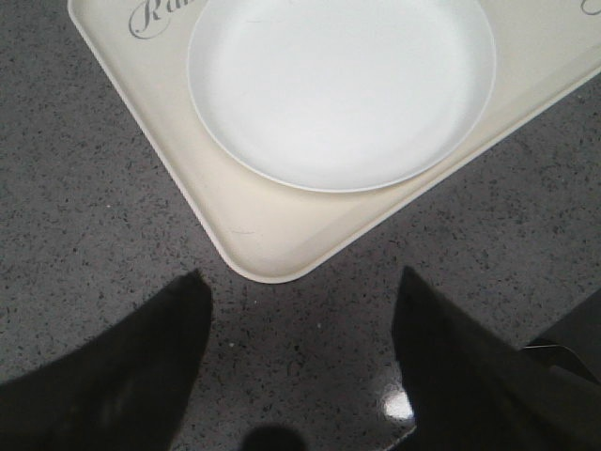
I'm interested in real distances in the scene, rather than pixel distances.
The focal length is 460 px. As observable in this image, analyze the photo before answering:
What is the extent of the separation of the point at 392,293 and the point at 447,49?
161mm

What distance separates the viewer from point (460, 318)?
3.62 inches

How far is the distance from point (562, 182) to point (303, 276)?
0.503 feet

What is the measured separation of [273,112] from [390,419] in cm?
18.3

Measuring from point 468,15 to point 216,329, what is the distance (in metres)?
0.244

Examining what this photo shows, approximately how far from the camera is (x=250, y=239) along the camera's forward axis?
260 millimetres

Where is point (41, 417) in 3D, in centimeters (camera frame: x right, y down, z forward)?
(-3.4, 2.8, 6.1)

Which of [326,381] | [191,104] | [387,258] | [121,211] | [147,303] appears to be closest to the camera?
[147,303]

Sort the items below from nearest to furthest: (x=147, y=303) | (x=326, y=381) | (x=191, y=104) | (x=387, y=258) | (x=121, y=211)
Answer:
(x=147, y=303) < (x=326, y=381) < (x=387, y=258) < (x=121, y=211) < (x=191, y=104)

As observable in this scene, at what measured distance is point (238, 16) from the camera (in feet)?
1.017

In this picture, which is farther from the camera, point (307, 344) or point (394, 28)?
point (394, 28)

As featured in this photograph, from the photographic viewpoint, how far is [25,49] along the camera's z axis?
0.322 meters

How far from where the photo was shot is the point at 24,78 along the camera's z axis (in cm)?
31.2

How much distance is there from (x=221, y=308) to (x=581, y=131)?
0.229 m

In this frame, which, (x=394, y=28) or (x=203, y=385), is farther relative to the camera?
(x=394, y=28)

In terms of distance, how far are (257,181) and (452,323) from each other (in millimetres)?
194

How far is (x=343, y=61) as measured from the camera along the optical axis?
0.297 metres

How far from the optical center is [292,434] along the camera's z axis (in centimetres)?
22.3

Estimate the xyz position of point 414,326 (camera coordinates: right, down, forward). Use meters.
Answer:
(0.026, 0.028, 0.105)

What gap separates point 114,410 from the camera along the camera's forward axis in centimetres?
7.3

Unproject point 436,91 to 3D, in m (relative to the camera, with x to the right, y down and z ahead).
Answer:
(0.083, -0.069, 0.284)

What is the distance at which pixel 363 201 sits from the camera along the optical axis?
26.3 centimetres

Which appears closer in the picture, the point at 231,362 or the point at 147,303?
the point at 147,303
